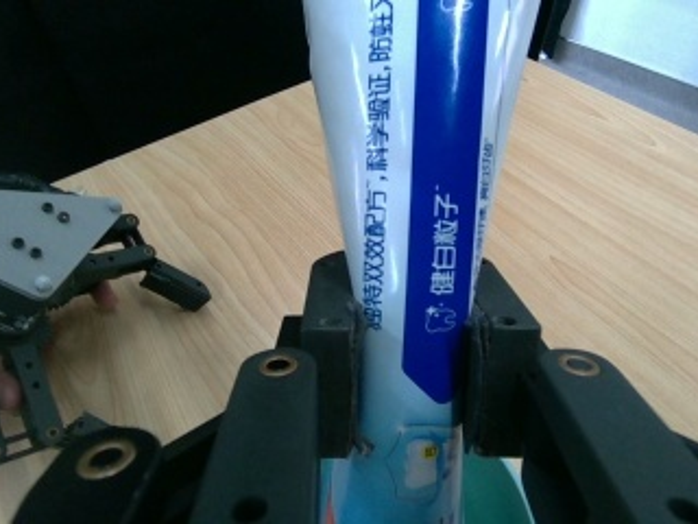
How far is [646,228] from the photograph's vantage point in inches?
13.24

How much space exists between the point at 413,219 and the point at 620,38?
1.809 meters

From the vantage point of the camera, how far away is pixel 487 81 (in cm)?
6.8

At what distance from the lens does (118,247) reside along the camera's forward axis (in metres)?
0.340

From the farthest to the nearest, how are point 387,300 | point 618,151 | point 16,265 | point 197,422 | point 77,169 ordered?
point 77,169, point 618,151, point 197,422, point 16,265, point 387,300

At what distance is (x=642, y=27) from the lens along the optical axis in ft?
4.682

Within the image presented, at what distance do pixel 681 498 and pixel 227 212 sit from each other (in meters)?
0.360

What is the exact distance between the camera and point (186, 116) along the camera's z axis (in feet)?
3.899

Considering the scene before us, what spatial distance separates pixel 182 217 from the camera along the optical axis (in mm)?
377

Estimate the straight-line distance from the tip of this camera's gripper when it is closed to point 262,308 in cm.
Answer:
21.3

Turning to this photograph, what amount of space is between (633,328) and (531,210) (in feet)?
0.368

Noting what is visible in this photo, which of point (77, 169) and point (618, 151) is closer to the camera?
point (618, 151)

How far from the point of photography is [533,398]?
7.0 cm

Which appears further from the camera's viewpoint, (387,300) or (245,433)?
(387,300)

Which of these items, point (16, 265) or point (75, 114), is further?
point (75, 114)

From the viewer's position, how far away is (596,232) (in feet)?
1.104

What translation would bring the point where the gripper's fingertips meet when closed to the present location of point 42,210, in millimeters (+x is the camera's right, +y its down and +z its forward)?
(-139, -28, 88)

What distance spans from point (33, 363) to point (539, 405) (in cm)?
23.8

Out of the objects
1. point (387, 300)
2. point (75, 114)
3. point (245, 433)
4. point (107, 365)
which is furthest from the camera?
point (75, 114)

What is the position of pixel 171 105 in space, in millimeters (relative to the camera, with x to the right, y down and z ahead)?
(-431, -379, 1153)

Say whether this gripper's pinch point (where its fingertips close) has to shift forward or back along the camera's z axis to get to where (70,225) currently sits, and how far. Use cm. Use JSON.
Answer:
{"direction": "forward", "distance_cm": 9.4}

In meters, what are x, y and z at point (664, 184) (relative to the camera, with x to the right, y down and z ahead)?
(0.247, -0.061, 0.364)

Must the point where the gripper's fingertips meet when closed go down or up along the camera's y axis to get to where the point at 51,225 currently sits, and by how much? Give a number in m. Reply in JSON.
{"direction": "up", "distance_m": 0.022}

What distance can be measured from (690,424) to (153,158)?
0.441 m

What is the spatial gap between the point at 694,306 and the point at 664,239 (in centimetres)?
5.8

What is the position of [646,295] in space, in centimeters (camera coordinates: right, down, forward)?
(19.1, 2.2, 29.9)

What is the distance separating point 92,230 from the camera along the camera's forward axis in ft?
0.701
